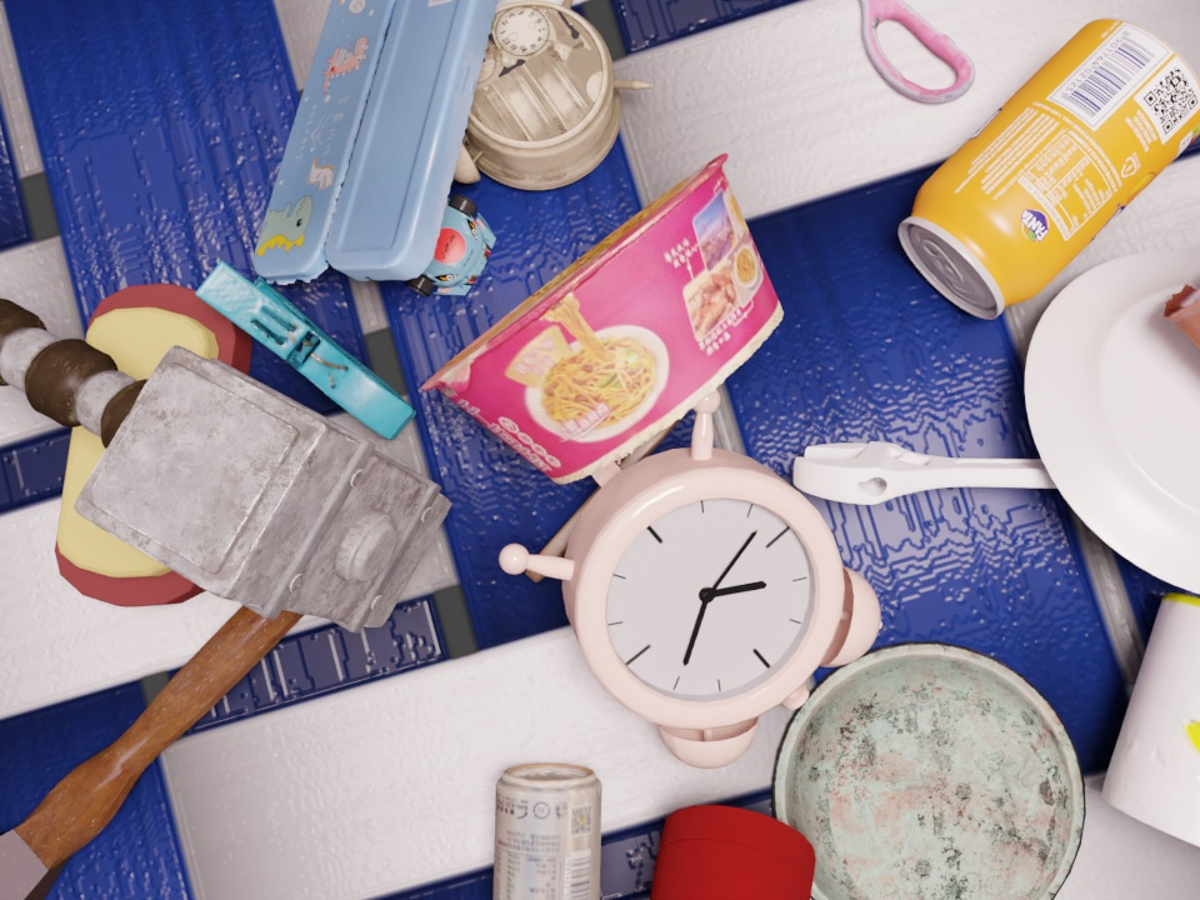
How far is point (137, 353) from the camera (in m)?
0.589
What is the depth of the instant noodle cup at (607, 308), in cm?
54.3
